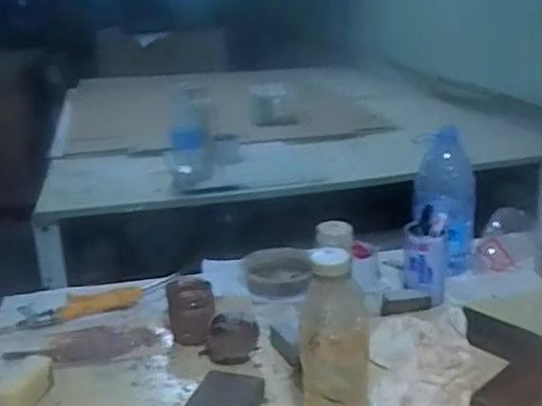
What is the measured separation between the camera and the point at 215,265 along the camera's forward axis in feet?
3.735

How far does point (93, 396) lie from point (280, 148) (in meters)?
1.032

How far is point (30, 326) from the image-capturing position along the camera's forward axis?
3.154 ft

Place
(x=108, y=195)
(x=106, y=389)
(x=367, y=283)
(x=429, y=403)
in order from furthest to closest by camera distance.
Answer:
(x=108, y=195) > (x=367, y=283) > (x=106, y=389) > (x=429, y=403)

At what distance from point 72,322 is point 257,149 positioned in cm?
82.7

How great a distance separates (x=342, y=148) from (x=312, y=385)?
1.028 meters

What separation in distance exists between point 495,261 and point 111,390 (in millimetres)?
633

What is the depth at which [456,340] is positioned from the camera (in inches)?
30.46

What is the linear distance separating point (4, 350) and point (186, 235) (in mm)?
653

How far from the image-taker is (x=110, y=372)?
83.6 cm

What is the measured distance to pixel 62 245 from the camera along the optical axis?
1512mm

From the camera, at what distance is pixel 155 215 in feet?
4.960

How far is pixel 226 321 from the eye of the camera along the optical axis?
2.842 ft

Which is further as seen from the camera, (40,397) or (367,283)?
(367,283)

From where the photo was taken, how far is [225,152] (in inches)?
64.43

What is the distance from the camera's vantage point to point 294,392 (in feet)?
2.501

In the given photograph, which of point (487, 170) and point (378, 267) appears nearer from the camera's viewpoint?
point (378, 267)

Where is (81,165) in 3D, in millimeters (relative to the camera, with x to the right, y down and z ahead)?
(-505, -101, 1745)

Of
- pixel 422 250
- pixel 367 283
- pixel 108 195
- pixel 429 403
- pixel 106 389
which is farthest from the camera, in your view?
pixel 108 195

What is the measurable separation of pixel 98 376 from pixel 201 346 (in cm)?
13.3

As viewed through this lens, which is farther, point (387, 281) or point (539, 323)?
point (387, 281)

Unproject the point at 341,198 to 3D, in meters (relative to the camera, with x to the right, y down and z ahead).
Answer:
(0.176, -0.011, 1.584)

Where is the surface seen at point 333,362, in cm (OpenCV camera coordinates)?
(6.4, 16.2, 64.2)
